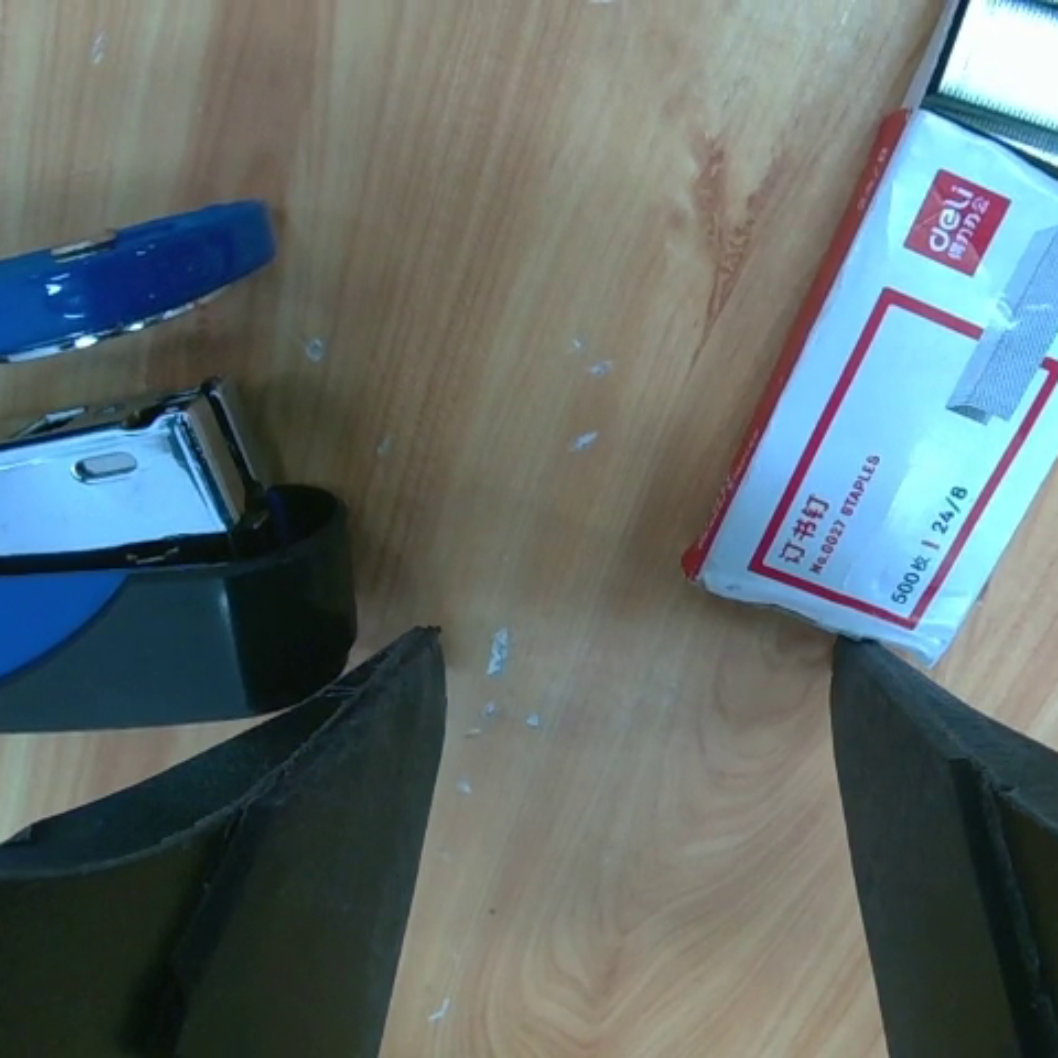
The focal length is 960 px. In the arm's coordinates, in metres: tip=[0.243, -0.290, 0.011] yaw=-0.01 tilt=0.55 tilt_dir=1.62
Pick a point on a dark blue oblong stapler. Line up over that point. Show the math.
Dark blue oblong stapler: at (60, 571)
Where the gripper would land: (637, 641)
Gap right in the picture ≈ -0.072 m
Gap up in the picture ≈ 0.021 m
Picture right, in the arm's axes = (cos(yaw), sin(yaw)) = (cos(-0.01), sin(-0.01)) = (1.000, -0.010)
Picture up, in the arm's axes = (-sin(yaw), cos(yaw)) = (0.010, 1.000)
Move = gap right × picture right + gap up × picture up = -0.072 × (1.000, -0.010) + 0.021 × (0.010, 1.000) = (-0.072, 0.022) m
New position = tip + move = (0.243, -0.290) + (-0.072, 0.022) = (0.171, -0.268) m
Distance to move = √((-0.072)² + 0.022²) = 0.075 m
Already lined up (within 0.02 m)? 0.075 ≥ 0.02, so no
